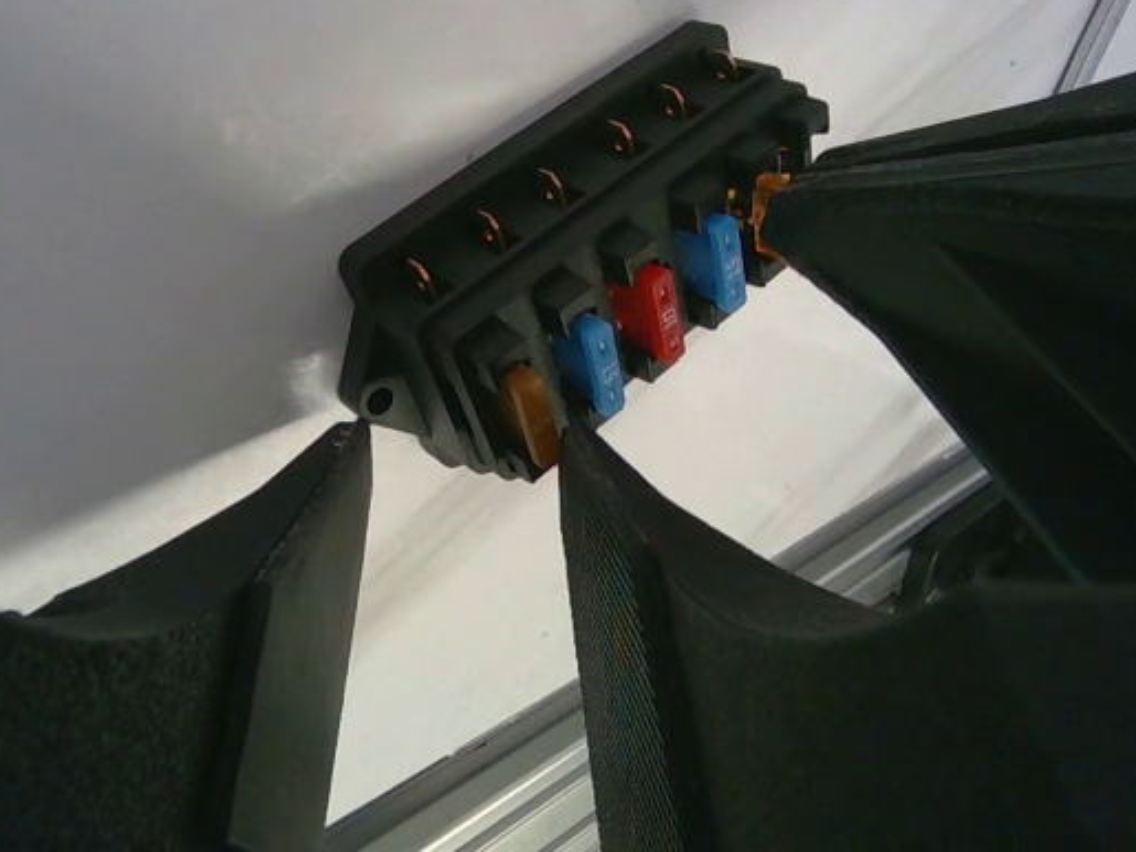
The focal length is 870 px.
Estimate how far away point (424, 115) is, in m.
0.150
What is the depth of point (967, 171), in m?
0.120
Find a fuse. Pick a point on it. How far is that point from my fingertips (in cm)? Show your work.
Where the fingertips would meet: pixel (427, 430), depth ≈ 15.0 cm
Fuse: pixel (587, 356), depth ≈ 14.5 cm
Forward = object depth − fingertip depth = 14.5 − 15.0 = -0.5 cm
Right of the fingertips ≈ 2.7 cm
Down from the fingertips ≈ -1.3 cm
Distance = √(forward² + right² + down²) = √((-0.5)² + 2.7² + (-1.3)²) = 3.0 cm
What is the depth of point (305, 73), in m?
0.134
